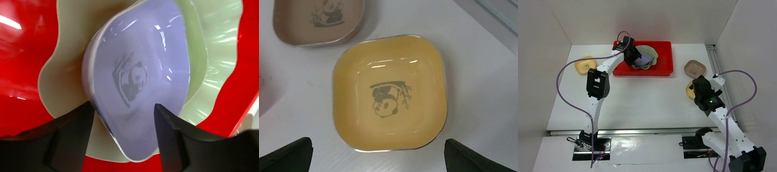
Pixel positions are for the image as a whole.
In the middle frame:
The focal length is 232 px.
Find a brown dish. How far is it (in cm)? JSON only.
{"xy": [319, 7], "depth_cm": 36.4}
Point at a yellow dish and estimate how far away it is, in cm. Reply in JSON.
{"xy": [389, 93], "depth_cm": 31.7}
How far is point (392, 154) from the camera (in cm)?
30.5
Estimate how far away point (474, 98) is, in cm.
29.3
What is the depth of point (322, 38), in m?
0.355
